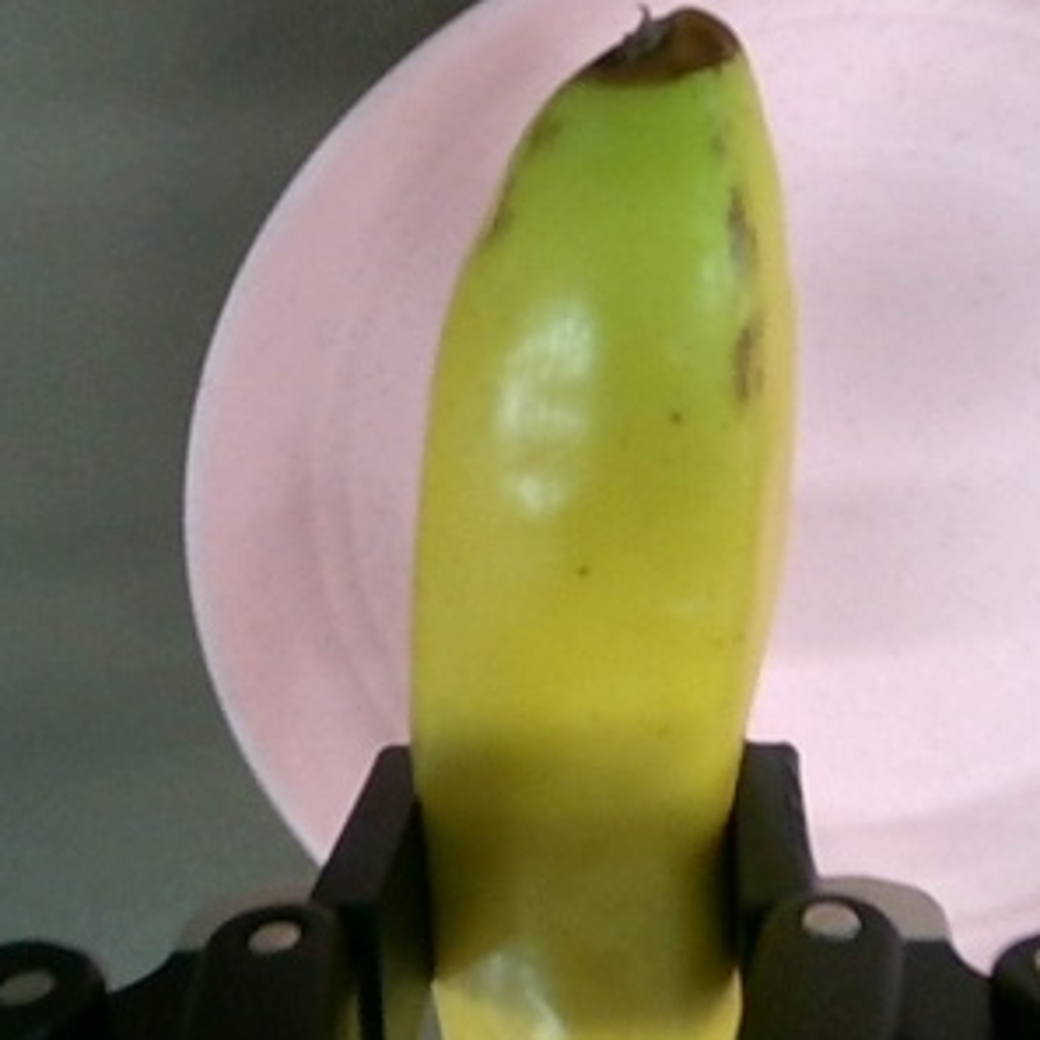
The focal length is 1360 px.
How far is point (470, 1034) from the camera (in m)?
0.138
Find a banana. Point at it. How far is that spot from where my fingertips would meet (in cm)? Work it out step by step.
Where the fingertips would meet: at (584, 817), depth ≈ 16.4 cm
Banana: at (607, 442), depth ≈ 11.8 cm
Forward = object depth − fingertip depth = 11.8 − 16.4 = -4.6 cm
Right of the fingertips ≈ 0.5 cm
Down from the fingertips ≈ -4.9 cm
Total distance = √(forward² + right² + down²) = √((-4.6)² + 0.5² + (-4.9)²) = 6.7 cm
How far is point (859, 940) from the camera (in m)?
0.114
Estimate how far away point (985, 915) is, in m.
0.238
